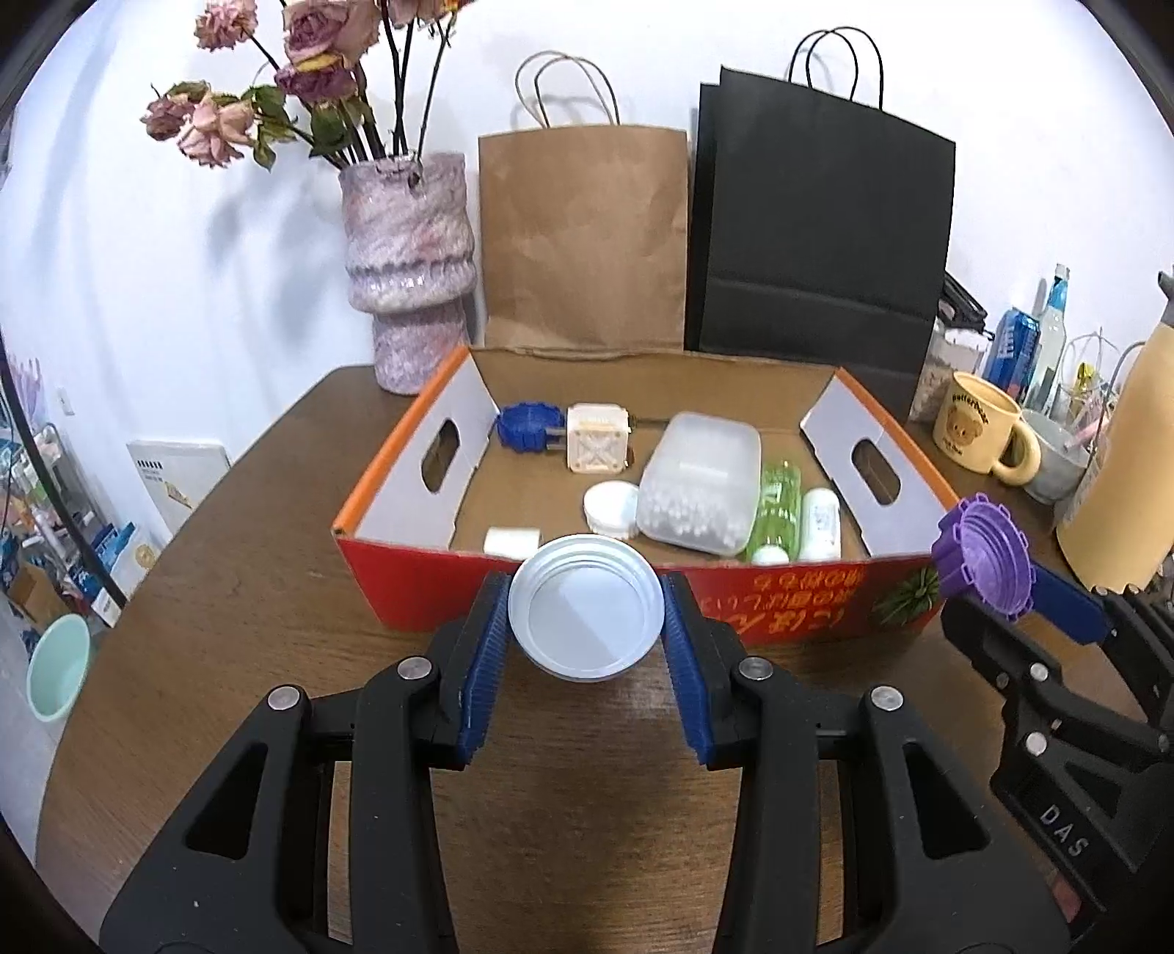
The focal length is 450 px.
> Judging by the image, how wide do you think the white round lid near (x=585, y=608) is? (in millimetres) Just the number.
39
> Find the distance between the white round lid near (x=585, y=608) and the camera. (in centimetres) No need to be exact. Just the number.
11
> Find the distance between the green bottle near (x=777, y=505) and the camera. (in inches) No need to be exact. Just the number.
10
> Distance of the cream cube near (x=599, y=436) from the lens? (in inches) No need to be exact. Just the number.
12
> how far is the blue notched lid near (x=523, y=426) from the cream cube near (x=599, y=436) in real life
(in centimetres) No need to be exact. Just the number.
6
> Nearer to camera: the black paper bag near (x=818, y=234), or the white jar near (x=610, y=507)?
white jar
